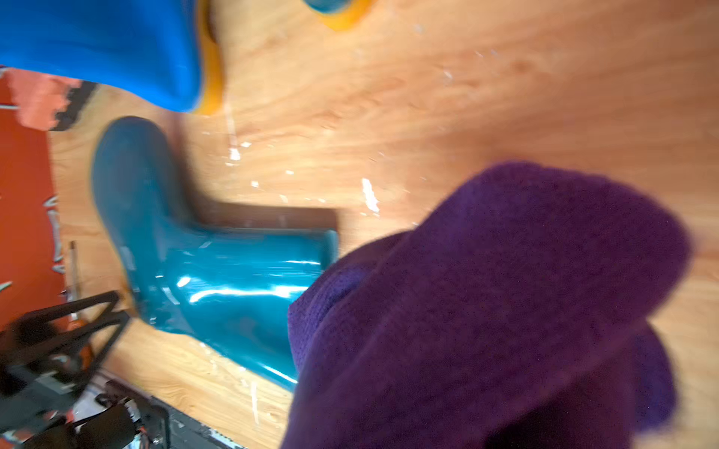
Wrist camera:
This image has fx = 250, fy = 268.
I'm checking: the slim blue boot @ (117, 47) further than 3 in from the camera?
Yep.
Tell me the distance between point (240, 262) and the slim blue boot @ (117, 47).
~7.6 in.
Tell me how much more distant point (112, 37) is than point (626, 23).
~2.3 in.
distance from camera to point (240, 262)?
~9.4 in.
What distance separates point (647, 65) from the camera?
~5.7 in.
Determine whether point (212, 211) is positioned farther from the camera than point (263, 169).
Yep.
